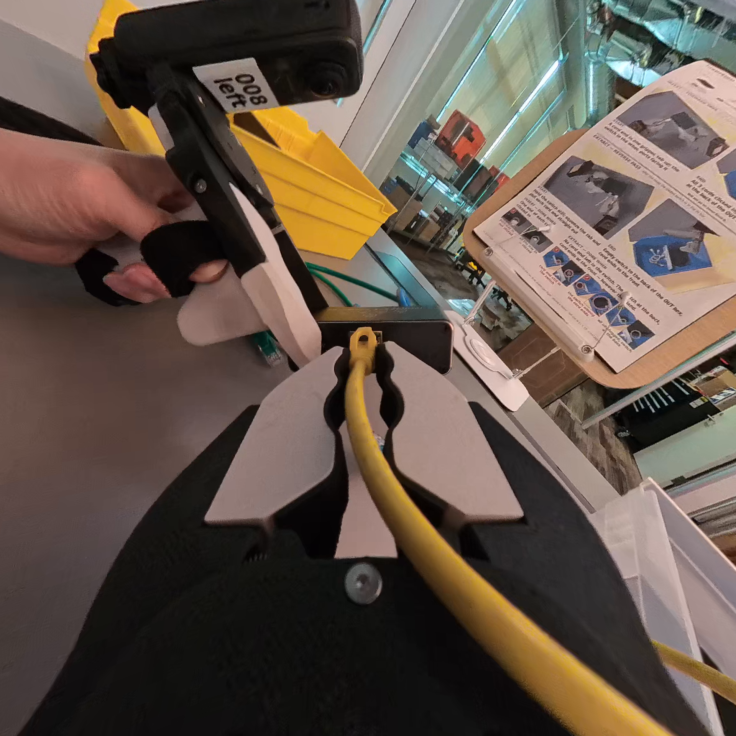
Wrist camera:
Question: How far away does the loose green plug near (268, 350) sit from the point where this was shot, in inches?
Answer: 9 in, roughly.

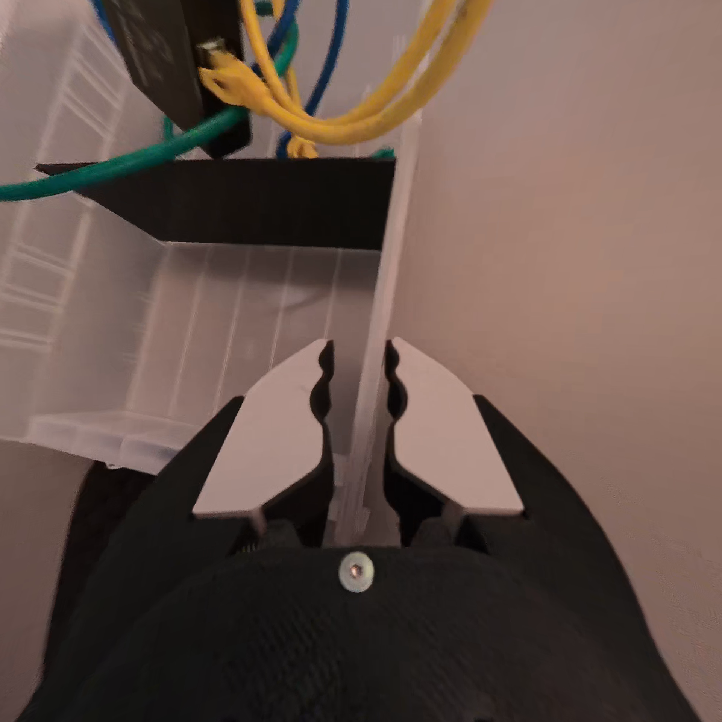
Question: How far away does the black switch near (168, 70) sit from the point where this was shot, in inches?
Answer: 5 in, roughly.

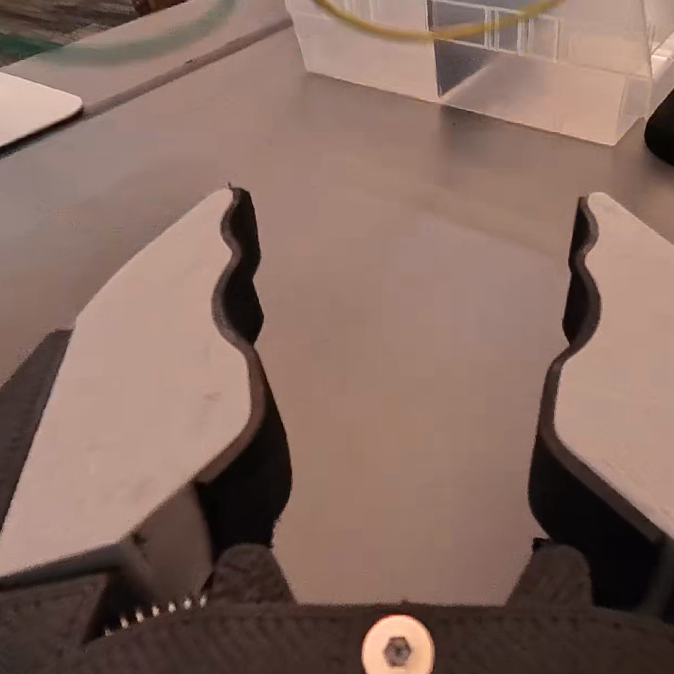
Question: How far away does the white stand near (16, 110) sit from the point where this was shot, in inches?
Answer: 19 in, roughly.

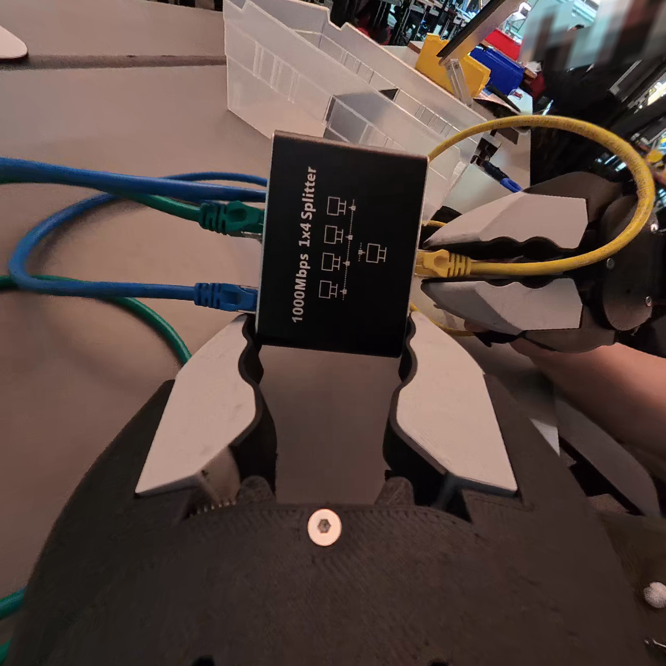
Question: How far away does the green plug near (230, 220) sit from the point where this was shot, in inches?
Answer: 5 in, roughly.

